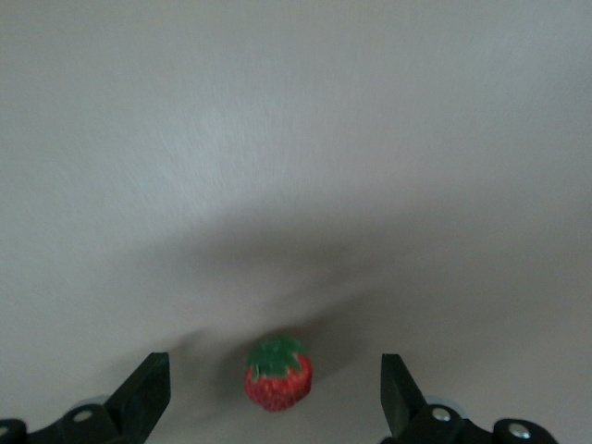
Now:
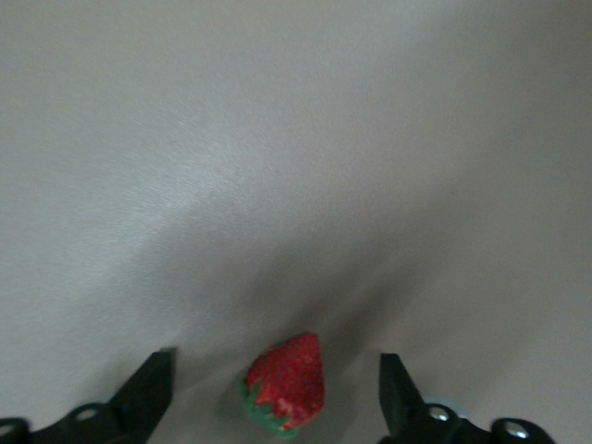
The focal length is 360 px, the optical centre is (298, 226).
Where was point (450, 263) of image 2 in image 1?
[375, 334]
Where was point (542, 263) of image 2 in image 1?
[459, 359]
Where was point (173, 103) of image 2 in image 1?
[179, 127]
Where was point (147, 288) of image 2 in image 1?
[113, 274]
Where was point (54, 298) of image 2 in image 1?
[37, 258]
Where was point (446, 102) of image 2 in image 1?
[422, 193]
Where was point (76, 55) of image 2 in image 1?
[111, 63]
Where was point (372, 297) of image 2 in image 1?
[296, 340]
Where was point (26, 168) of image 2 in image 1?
[44, 148]
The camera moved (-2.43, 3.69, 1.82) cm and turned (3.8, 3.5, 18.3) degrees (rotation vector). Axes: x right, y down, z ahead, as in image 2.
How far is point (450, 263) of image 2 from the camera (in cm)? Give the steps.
Same point in image 1: (375, 334)
Lens distortion: small
Without the rotation = (375, 334) rotated by (-3.8, -3.5, -18.3) degrees = (388, 332)
Parallax in y = 332 − 263 = 69 px
Pixels from centre = 332 − 226 = 106 px
Depth = (focal length × move down − pixels from centre × move ahead) ÷ parallax = (360 × 3.69 − 106 × 1.82) ÷ 69 = (1328.4 − 192.92) ÷ 69 = 1135.48 ÷ 69 = 16.5 cm
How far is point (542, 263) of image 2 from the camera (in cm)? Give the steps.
Same point in image 1: (459, 359)
Lens distortion: small
Without the rotation = (459, 359) rotated by (-3.8, -3.5, -18.3) degrees = (473, 328)
Parallax in x = 473 − 542 = -69 px
Pixels from centre = 473 − 298 = 175 px
Depth = (focal length × move right − pixels from centre × move ahead) ÷ parallax = (360 × (-2.43) − 175 × 1.82) ÷ (-69) = (-874.8 − 318.5) ÷ (-69) = -1193.3 ÷ (-69) = 17.3 cm
